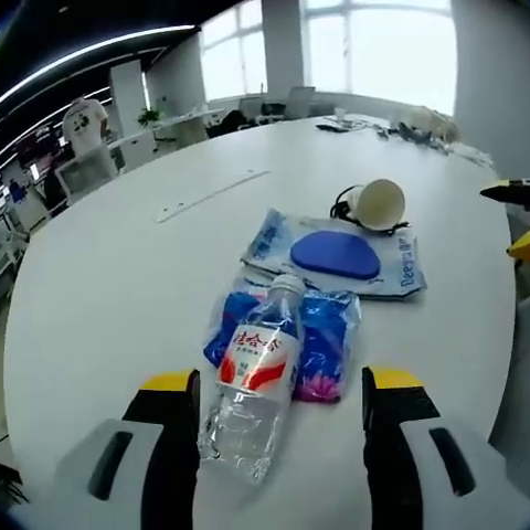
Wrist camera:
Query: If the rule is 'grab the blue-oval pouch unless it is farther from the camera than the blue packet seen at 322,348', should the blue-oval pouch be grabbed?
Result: No.
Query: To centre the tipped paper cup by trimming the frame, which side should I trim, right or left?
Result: Left.
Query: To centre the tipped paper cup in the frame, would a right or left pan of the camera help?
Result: Right.
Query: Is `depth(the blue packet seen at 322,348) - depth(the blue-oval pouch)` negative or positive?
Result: Negative.
